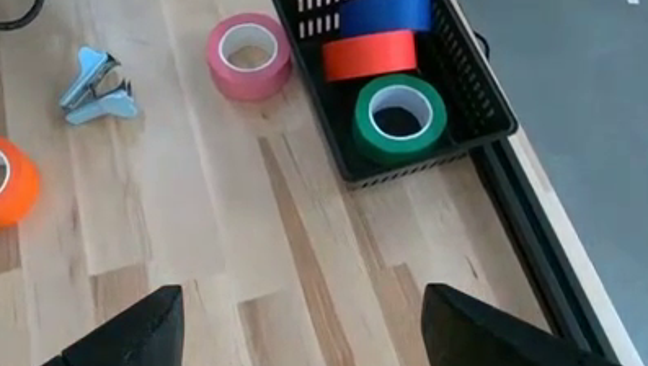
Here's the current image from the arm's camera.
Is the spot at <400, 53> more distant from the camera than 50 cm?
No.
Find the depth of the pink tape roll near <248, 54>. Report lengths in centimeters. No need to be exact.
41 cm.
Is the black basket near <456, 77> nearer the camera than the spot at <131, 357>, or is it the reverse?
The spot at <131, 357>.
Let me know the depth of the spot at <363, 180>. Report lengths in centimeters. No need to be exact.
33 cm.
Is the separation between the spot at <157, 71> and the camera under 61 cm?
Yes.
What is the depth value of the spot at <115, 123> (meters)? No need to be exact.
0.38 m.
